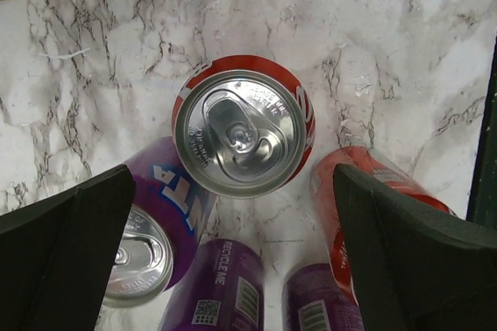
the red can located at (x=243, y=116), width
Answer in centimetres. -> 6 cm.
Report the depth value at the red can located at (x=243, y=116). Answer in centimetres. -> 14 cm.
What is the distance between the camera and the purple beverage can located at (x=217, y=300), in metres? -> 0.20 m.
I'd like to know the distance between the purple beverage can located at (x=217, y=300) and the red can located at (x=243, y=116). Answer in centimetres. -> 12 cm.
